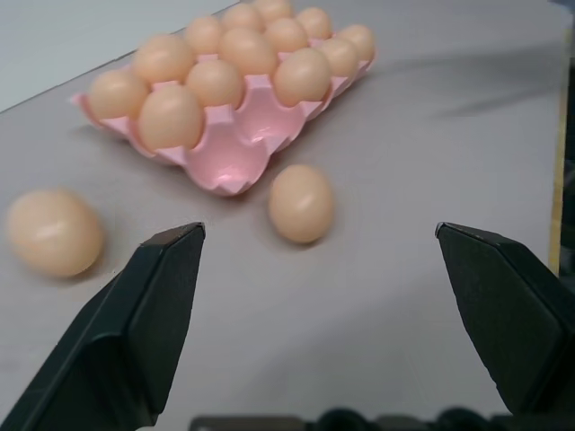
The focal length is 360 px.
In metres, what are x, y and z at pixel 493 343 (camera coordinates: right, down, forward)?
(0.045, 0.028, 0.077)

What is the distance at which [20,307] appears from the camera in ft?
0.539

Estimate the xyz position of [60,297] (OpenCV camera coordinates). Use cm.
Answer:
(-11.0, 3.9, 17.0)

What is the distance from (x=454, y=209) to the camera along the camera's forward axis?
236 millimetres

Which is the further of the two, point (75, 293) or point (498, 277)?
point (75, 293)

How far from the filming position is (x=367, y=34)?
308 mm

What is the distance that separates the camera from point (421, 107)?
31.4cm

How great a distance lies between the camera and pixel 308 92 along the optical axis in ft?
0.805

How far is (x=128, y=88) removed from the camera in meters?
0.220

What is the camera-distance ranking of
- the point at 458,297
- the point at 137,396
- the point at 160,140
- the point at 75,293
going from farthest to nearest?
the point at 160,140
the point at 75,293
the point at 458,297
the point at 137,396

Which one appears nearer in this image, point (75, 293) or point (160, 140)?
point (75, 293)

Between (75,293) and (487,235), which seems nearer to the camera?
(487,235)

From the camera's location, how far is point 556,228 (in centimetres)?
23.6

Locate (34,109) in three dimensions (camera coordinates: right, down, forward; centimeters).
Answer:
(-18.8, -8.1, 25.9)

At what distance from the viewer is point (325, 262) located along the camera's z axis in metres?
0.198

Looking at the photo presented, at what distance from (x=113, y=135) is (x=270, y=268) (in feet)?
0.506

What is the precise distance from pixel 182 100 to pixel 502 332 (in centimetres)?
20.3

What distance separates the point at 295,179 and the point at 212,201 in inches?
2.19

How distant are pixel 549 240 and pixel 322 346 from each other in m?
0.174

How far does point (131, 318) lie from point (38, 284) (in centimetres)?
14.8

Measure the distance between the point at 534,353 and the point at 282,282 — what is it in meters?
0.132

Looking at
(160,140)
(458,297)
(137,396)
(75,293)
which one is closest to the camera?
(137,396)

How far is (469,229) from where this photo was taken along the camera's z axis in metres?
0.093
